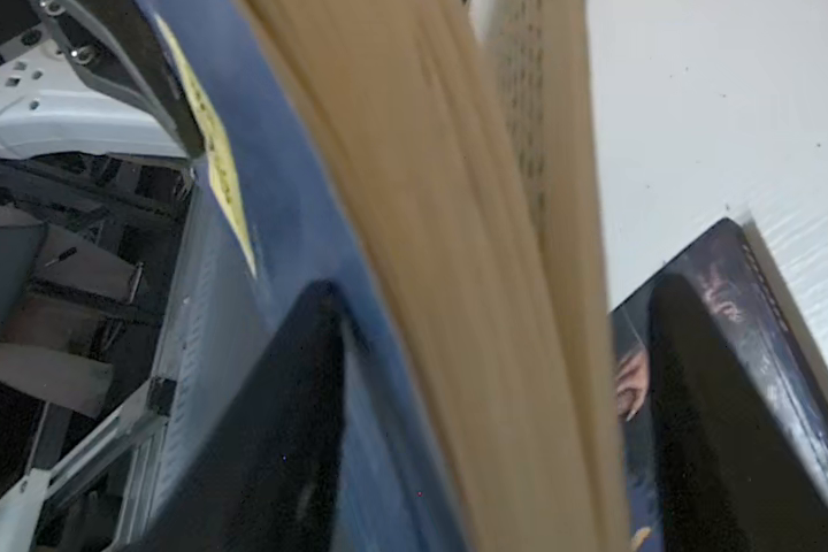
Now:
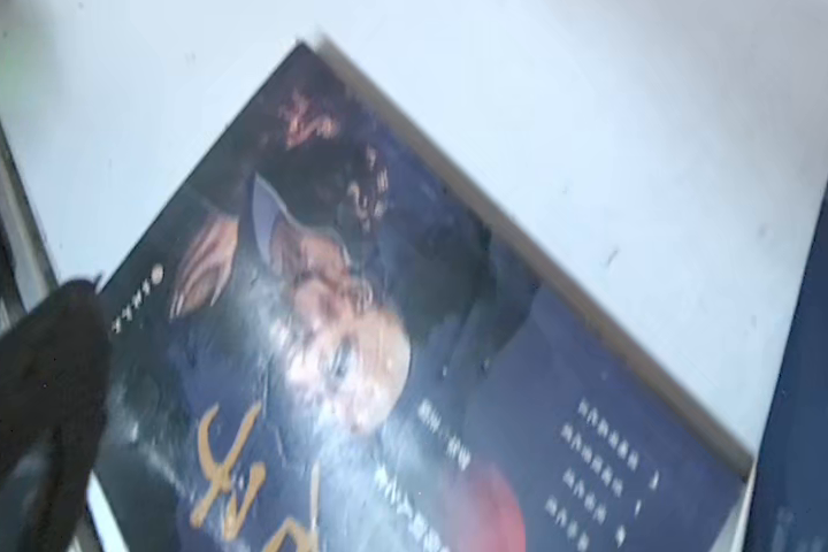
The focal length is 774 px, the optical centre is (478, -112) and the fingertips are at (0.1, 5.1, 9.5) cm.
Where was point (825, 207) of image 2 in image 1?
out of view
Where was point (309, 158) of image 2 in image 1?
[714, 335]
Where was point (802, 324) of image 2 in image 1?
out of view
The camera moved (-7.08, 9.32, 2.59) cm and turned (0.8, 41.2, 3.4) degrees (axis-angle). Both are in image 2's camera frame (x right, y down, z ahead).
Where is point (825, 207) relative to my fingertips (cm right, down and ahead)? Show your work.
Match in image 1: out of view, so can't triangulate
Estimated depth ≈ 23.7 cm
Right of the camera ≈ 10.6 cm
Down from the camera ≈ 9.1 cm
Offset = (right, down, depth) - fingertips = (10.6, 9.1, 23.7) - (0.1, 5.1, 9.5) = (10.5, 4.0, 14.2) cm
Between the fingers? no
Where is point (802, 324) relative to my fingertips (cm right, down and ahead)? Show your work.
Match in image 1: out of view, so can't triangulate
Estimated depth ≈ 22.4 cm
Right of the camera ≈ 9.3 cm
Down from the camera ≈ 11.8 cm
Offset = (right, down, depth) - fingertips = (9.3, 11.8, 22.4) - (0.1, 5.1, 9.5) = (9.2, 6.7, 12.9) cm
Between the fingers? no
